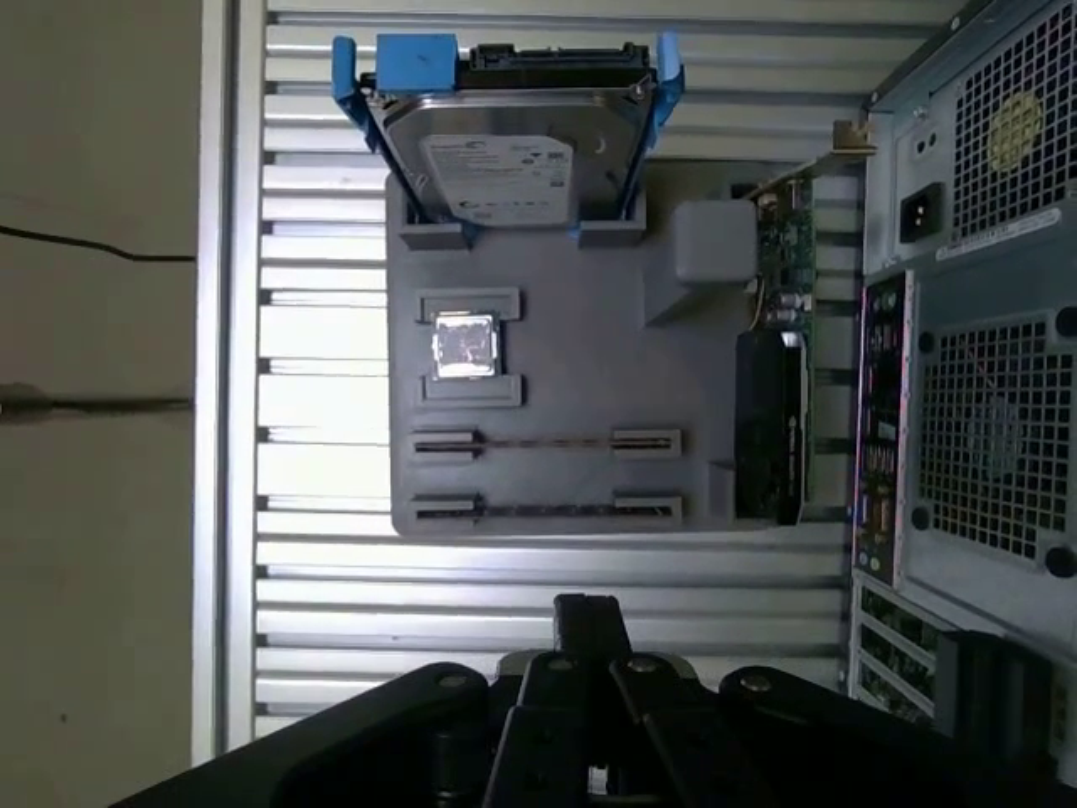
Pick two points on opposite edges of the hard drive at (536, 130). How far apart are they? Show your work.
Physical size ≈ 10.9 cm
Edge pixels: (362, 130), (657, 130)
Apparent size = 657 − 362 = 295 px
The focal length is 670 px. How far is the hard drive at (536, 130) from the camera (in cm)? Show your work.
Depth = focal length × physical size / apparent size = 670 × 10.9 / 295 = 24.8 cm
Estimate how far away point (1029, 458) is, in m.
0.239
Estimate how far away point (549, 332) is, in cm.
36.9
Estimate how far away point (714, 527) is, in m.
0.373
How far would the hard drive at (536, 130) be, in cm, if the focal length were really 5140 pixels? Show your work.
Depth = focal length × physical size / apparent size = 5140 × 10.9 / 295 = 189.9 cm
